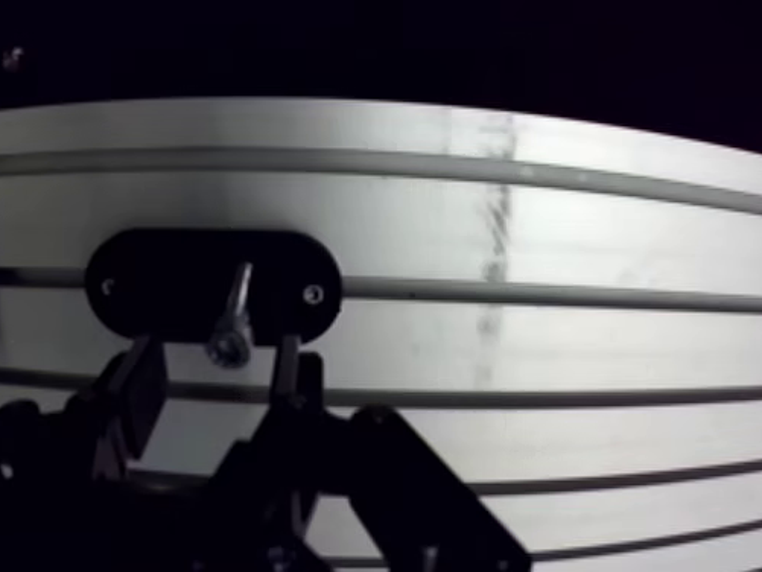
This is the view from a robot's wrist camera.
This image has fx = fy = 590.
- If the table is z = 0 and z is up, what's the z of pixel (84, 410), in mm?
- It's 112 mm up.
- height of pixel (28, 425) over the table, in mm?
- Its height is 121 mm.
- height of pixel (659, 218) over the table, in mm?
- It's 0 mm up.
